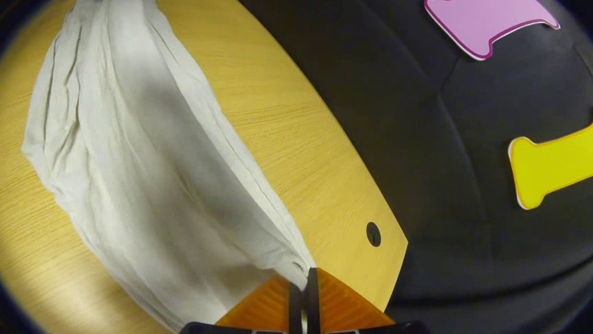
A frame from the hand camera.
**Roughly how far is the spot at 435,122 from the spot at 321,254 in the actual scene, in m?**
0.313 m

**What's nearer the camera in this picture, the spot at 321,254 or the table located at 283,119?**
the spot at 321,254

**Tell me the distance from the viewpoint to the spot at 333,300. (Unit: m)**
0.089 m

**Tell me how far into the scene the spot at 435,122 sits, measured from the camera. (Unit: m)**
0.335 m

